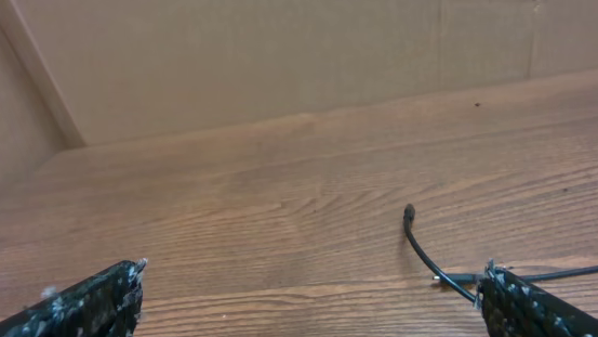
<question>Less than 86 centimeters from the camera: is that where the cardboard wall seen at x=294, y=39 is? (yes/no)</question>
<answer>Yes</answer>
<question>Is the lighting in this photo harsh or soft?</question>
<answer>Soft and fairly even</answer>
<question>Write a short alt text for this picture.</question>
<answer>Thin black cable-like pieces lie on a brown wood-grain surface in front of a plain tan backdrop, with gripper fingertips at the lower corners.</answer>
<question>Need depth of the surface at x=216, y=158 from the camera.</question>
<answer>53.9 centimeters</answer>
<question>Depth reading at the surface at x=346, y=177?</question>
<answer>42.7 centimeters</answer>
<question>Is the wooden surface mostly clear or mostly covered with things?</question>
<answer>Mostly clear</answer>
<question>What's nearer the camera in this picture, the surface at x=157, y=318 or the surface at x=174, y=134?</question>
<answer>The surface at x=157, y=318</answer>
